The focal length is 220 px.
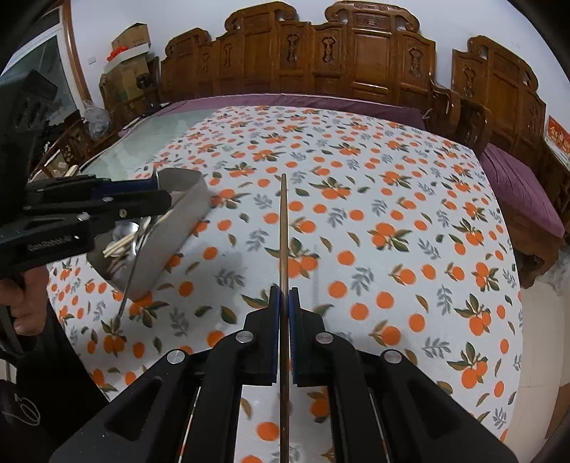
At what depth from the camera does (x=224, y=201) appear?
0.334 m

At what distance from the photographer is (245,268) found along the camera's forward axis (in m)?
0.256

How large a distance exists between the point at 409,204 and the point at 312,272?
0.192 metres

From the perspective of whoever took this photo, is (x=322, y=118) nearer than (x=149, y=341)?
No

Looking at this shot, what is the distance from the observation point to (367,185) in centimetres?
33.0

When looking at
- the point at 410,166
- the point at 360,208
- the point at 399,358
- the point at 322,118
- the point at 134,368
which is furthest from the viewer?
the point at 322,118

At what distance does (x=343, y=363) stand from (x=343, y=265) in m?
0.188

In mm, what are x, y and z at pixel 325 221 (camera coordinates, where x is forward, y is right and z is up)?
(289, 56, 25)

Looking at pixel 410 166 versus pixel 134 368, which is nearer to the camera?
pixel 134 368

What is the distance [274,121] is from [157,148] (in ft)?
1.174

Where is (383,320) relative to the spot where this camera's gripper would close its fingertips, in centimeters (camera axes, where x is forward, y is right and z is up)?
(7.0, 10.2, -4.6)

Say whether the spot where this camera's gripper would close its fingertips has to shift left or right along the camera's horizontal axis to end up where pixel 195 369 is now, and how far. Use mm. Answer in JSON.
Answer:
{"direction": "left", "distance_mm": 33}

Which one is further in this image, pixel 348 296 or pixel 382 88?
pixel 382 88

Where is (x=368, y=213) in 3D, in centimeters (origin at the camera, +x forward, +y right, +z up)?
(29.3, 12.1, 3.9)

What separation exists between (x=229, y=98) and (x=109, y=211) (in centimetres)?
141.0

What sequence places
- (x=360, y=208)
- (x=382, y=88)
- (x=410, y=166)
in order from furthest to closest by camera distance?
(x=382, y=88)
(x=410, y=166)
(x=360, y=208)

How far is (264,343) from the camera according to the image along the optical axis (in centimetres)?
7.9

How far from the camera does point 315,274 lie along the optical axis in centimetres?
24.2

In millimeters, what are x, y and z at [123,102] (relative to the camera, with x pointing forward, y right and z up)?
(1210, -1369, 1185)

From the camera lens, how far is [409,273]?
8.98 inches

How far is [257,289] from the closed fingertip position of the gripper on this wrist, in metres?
0.114

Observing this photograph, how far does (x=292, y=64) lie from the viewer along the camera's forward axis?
0.991 m

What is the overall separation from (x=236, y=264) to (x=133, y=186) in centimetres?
15.3

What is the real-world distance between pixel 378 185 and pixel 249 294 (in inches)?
10.32

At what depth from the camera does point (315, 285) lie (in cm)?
23.4

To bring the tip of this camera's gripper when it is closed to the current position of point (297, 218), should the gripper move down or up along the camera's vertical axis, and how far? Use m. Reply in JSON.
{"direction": "up", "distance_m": 0.066}

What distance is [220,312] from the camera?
22.4 centimetres
